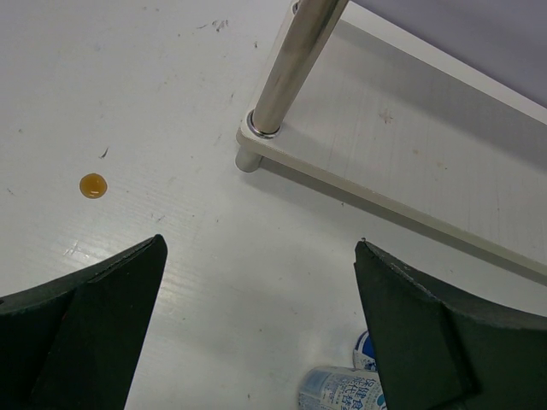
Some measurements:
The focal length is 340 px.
Q: Along the approach direction, how far must the gripper still advance to reach the metal leg at (316, 19)? (Unit: centimetres)
A: around 11.6 centimeters
Q: Estimate how far the metal leg at (316, 19) sits to the left or right of the gripper tips. (Unit: centimetres)
A: right: 2.9 centimeters
